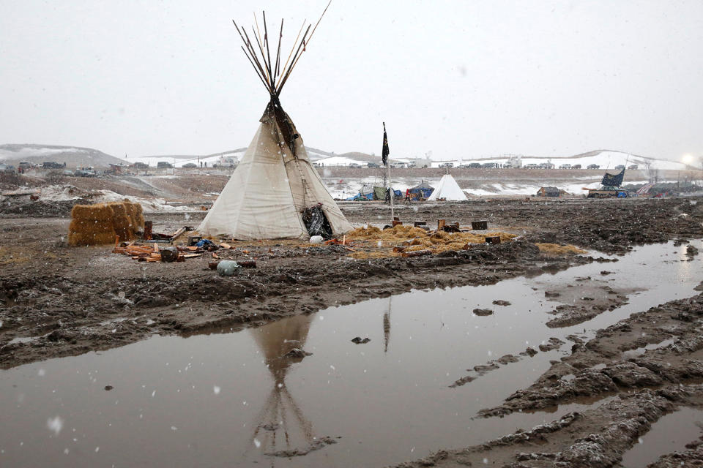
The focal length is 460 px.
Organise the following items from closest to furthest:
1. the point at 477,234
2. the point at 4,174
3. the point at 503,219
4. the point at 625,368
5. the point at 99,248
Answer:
the point at 625,368, the point at 99,248, the point at 477,234, the point at 503,219, the point at 4,174

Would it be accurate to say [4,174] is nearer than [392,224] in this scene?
No

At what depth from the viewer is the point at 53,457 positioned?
262 centimetres

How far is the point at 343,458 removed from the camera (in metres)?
2.59

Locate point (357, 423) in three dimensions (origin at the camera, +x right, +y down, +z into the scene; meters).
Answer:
(0.04, 1.24, 2.96)

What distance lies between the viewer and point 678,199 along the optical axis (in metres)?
34.1

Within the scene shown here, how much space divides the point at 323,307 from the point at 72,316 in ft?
8.91

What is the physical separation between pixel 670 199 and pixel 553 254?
31239 mm

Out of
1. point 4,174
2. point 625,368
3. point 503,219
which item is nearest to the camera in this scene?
point 625,368

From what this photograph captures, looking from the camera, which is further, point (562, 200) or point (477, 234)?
point (562, 200)

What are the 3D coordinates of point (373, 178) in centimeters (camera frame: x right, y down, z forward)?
(280, -703, 5712)

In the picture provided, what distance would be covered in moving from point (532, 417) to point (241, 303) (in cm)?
357

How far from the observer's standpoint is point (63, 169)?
4850 cm

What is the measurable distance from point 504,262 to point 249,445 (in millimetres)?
6389

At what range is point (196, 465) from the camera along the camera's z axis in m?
2.55

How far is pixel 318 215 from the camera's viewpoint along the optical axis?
11.4 meters

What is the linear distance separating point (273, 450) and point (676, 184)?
2342 inches

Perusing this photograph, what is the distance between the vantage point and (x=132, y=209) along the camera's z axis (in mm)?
11547

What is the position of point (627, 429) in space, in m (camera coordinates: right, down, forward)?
(1.68, 1.19, 2.78)

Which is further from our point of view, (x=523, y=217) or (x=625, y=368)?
(x=523, y=217)

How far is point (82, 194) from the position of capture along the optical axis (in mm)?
22328

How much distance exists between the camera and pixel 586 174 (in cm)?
7150

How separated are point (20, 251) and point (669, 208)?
26592 mm
